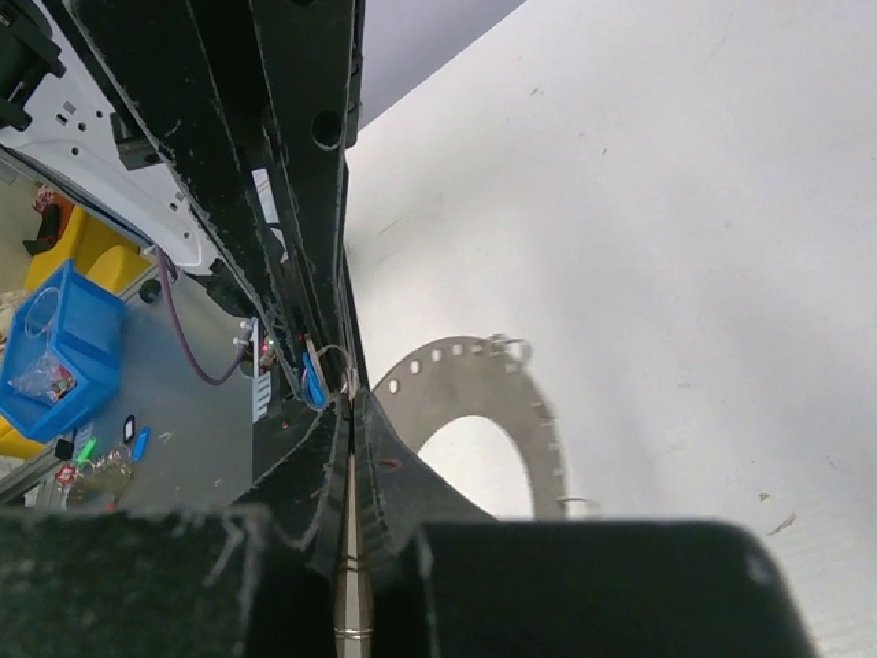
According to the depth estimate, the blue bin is 86.2 cm from the camera.
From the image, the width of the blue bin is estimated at 24.5 cm.
